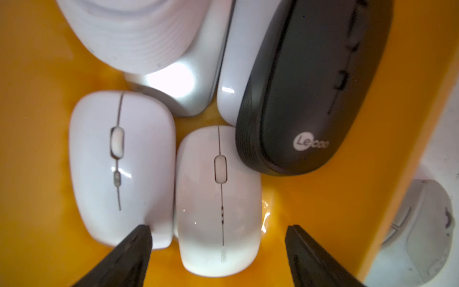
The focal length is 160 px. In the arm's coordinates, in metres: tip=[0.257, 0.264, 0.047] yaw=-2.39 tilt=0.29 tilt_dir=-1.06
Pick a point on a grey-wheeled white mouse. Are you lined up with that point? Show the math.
Grey-wheeled white mouse: pixel (119, 161)
Where the gripper would land: (223, 226)
Error right in the picture: about -0.059 m
Error up in the picture: about 0.040 m
Picture right, in the arm's axes = (cos(yaw), sin(yaw)) = (cos(-2.39), sin(-2.39)) = (-0.731, -0.683)
Picture up, in the arm's axes = (-sin(yaw), cos(yaw)) = (0.683, -0.731)
Move = error right * picture right + error up * picture up = -0.059 * (-0.731, -0.683) + 0.040 * (0.683, -0.731) = (0.070, 0.011) m
Target = tip + move = (0.257, 0.264) + (0.070, 0.011) = (0.327, 0.275) m
Distance to move = sqrt(0.070^2 + 0.011^2) = 0.071 m
Lined up (within 0.02 m)? 0.071 >= 0.02, so no
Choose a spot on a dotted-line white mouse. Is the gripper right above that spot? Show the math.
Dotted-line white mouse: pixel (218, 194)
Where the gripper would land: (223, 226)
Error right in the picture: about -0.003 m
Error up in the picture: about 0.019 m
Picture right, in the arm's axes = (cos(yaw), sin(yaw)) = (cos(-2.39), sin(-2.39)) = (-0.731, -0.683)
Picture up, in the arm's axes = (-sin(yaw), cos(yaw)) = (0.683, -0.731)
Move = error right * picture right + error up * picture up = -0.003 * (-0.731, -0.683) + 0.019 * (0.683, -0.731) = (0.015, -0.012) m
Target = tip + move = (0.257, 0.264) + (0.015, -0.012) = (0.272, 0.252) m
Distance to move = sqrt(0.015^2 + (-0.012)^2) = 0.019 m
Lined up (within 0.02 m)? 0.019 < 0.02, so yes
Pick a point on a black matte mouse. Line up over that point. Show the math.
Black matte mouse: pixel (305, 99)
Where the gripper would land: (223, 226)
Error right in the picture: about 0.035 m
Error up in the picture: about 0.071 m
Picture right, in the arm's axes = (cos(yaw), sin(yaw)) = (cos(-2.39), sin(-2.39)) = (-0.731, -0.683)
Picture up, in the arm's axes = (-sin(yaw), cos(yaw)) = (0.683, -0.731)
Move = error right * picture right + error up * picture up = 0.035 * (-0.731, -0.683) + 0.071 * (0.683, -0.731) = (0.023, -0.076) m
Target = tip + move = (0.257, 0.264) + (0.023, -0.076) = (0.280, 0.188) m
Distance to move = sqrt(0.023^2 + (-0.076)^2) = 0.079 m
Lined up already (within 0.02 m)? 0.079 >= 0.02, so no
